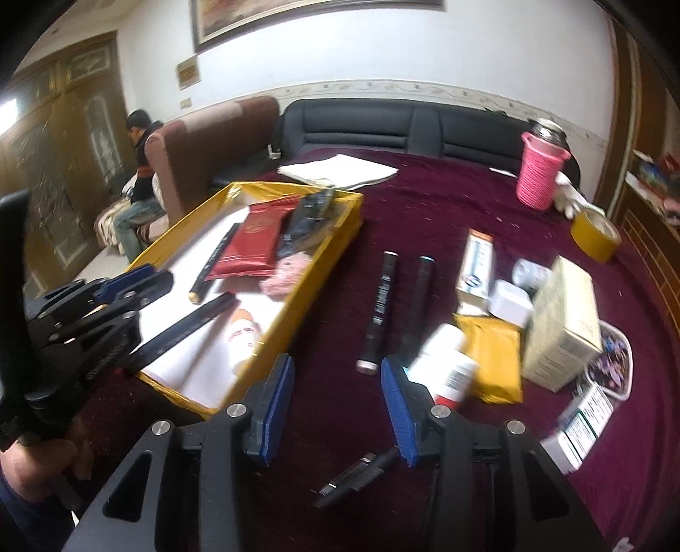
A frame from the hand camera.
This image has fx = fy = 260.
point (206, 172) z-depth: 118.3 centimetres.
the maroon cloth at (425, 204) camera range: 39.5 centimetres.
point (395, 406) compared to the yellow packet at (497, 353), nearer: Point (395, 406).
